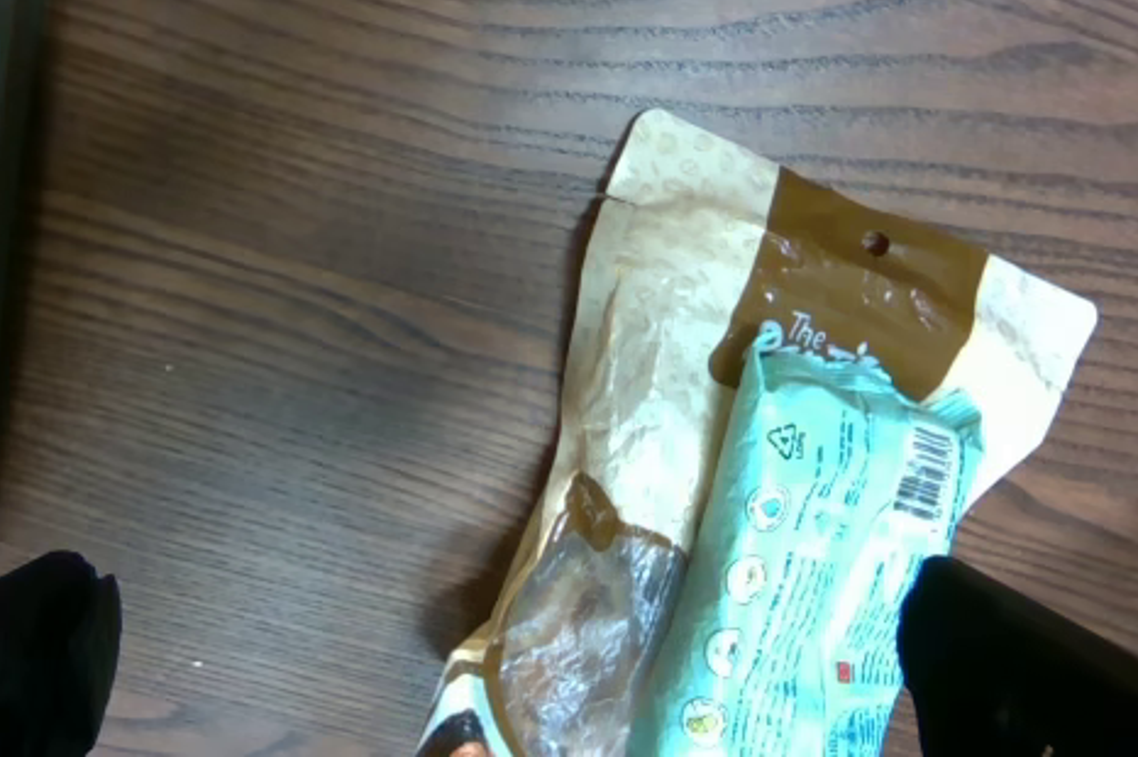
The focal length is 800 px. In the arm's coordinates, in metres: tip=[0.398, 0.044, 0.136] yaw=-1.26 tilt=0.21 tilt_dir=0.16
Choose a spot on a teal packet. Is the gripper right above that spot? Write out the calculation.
Teal packet: pixel (851, 462)
Going straight down, the gripper lands at: (464, 313)
Gap right in the picture ≈ 0.100 m
Gap up in the picture ≈ -0.029 m
Picture right, in the arm's axes = (cos(yaw), sin(yaw)) = (cos(-1.26), sin(-1.26)) = (0.306, -0.952)
Picture up, in the arm's axes = (-sin(yaw), cos(yaw)) = (0.952, 0.306)
Move = gap right * picture right + gap up * picture up = 0.100 * (0.306, -0.952) + (-0.029) * (0.952, 0.306) = (0.003, -0.104) m
New position = tip + move = (0.398, 0.044) + (0.003, -0.104) = (0.401, -0.060) m
Distance to move = sqrt(0.003^2 + (-0.104)^2) = 0.104 m
Lined up (within 0.02 m)? 0.104 >= 0.02, so no
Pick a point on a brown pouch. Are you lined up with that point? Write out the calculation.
Brown pouch: pixel (741, 257)
Going straight down, the gripper lands at: (464, 313)
Gap right in the picture ≈ 0.074 m
Gap up in the picture ≈ 0.020 m
Picture right, in the arm's axes = (cos(yaw), sin(yaw)) = (cos(-1.26), sin(-1.26)) = (0.306, -0.952)
Picture up, in the arm's axes = (-sin(yaw), cos(yaw)) = (0.952, 0.306)
Move = gap right * picture right + gap up * picture up = 0.074 * (0.306, -0.952) + 0.020 * (0.952, 0.306) = (0.042, -0.064) m
New position = tip + move = (0.398, 0.044) + (0.042, -0.064) = (0.440, -0.020) m
Distance to move = sqrt(0.042^2 + (-0.064)^2) = 0.077 m
Lined up (within 0.02 m)? 0.077 >= 0.02, so no
